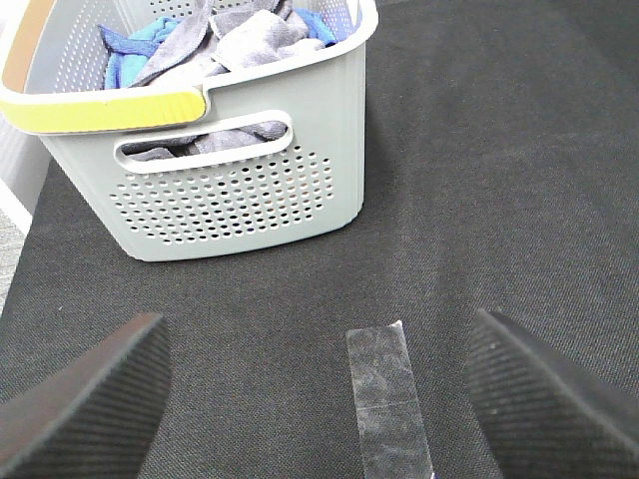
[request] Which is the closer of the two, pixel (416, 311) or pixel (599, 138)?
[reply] Pixel (416, 311)
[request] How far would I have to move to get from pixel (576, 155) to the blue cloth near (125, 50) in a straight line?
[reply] 48 cm
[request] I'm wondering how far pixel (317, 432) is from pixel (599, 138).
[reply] 40 cm
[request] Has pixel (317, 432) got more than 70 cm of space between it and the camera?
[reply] No
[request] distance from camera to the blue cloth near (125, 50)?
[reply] 54 cm
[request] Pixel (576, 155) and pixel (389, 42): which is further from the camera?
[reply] Pixel (389, 42)
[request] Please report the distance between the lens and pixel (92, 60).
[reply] 50 cm
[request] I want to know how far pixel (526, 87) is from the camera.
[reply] 57 cm
